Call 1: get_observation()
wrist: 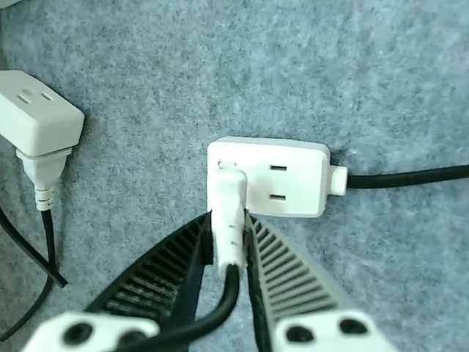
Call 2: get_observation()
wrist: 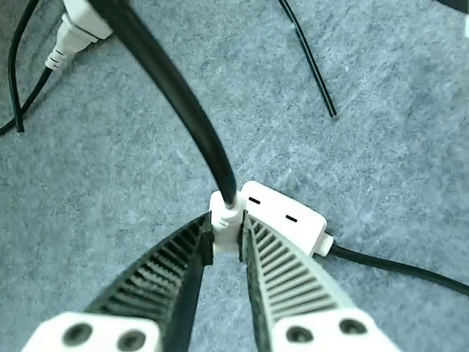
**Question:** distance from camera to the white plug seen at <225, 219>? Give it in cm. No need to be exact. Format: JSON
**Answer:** {"answer_cm": 12}

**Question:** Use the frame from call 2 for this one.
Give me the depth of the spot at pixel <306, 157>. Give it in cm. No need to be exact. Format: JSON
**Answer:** {"answer_cm": 19}

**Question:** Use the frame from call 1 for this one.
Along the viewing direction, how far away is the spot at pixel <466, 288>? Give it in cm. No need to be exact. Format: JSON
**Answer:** {"answer_cm": 14}

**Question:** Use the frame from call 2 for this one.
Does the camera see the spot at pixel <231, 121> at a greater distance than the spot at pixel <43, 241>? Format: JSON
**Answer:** {"answer": false}

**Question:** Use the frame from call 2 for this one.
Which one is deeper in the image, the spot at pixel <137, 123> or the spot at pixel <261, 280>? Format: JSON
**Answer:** {"answer": "spot at pixel <137, 123>"}

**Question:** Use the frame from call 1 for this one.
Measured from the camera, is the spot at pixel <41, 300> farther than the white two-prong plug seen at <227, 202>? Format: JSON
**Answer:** {"answer": true}

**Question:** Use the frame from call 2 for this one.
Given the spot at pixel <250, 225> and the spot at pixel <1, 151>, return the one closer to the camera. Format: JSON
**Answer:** {"answer": "spot at pixel <250, 225>"}

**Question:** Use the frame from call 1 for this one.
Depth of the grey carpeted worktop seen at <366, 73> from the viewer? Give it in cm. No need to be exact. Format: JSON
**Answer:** {"answer_cm": 13}

